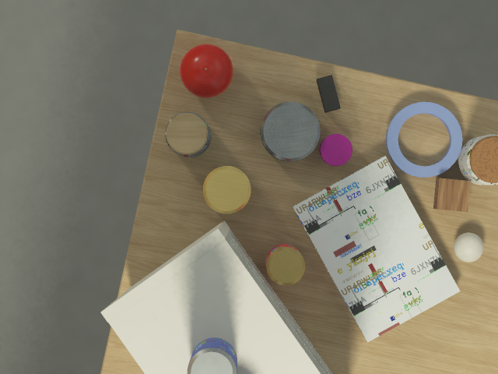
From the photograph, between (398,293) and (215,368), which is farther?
(398,293)

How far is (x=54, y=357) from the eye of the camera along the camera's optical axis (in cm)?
341.6

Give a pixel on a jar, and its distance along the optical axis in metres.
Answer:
(187, 135), 2.352 metres

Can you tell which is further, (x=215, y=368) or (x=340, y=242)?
(x=340, y=242)

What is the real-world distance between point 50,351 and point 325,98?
46.70 inches

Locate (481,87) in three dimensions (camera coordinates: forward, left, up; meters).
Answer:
(3.416, -0.462, 0.197)

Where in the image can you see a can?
(285, 264)

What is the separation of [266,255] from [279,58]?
28.4 cm

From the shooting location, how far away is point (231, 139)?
2472mm

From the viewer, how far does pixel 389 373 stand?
97.31 inches

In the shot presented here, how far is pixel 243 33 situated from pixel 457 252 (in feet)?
3.604

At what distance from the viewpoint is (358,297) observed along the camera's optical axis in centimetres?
243.6

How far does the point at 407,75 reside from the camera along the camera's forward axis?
134.49 inches

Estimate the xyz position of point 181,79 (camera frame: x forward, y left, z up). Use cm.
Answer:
(242.8, 9.5, 15.2)

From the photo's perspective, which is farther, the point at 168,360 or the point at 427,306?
the point at 427,306

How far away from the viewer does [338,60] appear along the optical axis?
3416 mm

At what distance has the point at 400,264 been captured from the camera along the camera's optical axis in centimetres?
243.6

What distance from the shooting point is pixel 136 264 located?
8.109 feet

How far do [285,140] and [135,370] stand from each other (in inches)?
15.56
